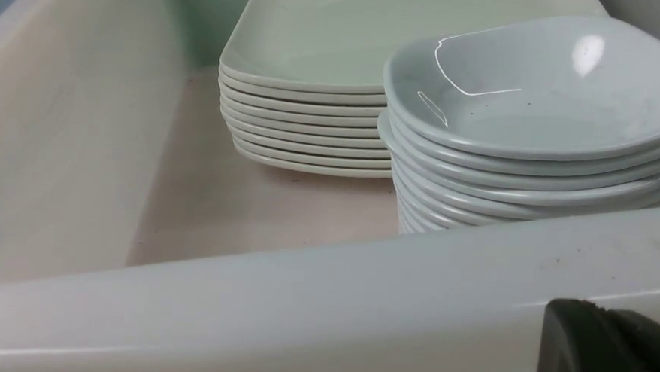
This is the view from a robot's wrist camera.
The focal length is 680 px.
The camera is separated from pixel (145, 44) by 50.6 cm.
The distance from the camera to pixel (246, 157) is 47.8 cm.
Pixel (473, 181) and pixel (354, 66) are 19.6 cm apart.
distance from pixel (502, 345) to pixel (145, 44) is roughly 41.9 cm
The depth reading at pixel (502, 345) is 15.3 cm.
